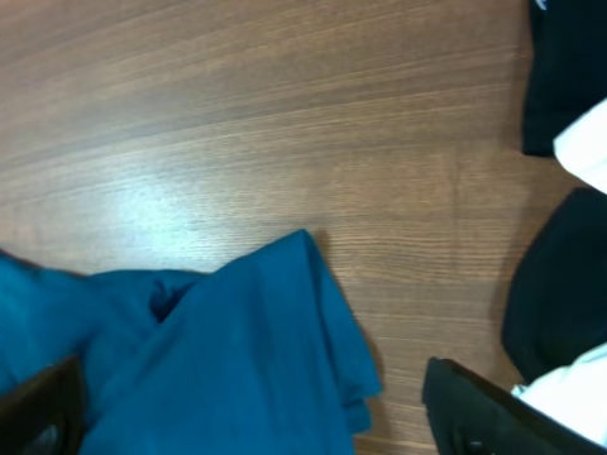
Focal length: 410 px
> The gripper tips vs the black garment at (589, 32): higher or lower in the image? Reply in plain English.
In the image, the gripper tips appear lower than the black garment at (589, 32).
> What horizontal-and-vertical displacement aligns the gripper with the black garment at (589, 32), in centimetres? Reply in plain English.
Just 20.7 cm to the right and 7.6 cm up.
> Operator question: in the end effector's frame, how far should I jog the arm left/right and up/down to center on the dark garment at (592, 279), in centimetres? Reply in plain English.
To center the dark garment at (592, 279) on the tool axis, the gripper moves 19.3 cm to the right and 5.7 cm down.
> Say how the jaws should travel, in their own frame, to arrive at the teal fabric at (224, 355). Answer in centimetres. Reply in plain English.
Using the gripper's own axes, the move from the fingertips to the teal fabric at (224, 355) is 3.3 cm to the left, 16.1 cm down and 18.6 cm forward.
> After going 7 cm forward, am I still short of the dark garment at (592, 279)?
Yep
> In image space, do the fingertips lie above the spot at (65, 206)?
Nope.
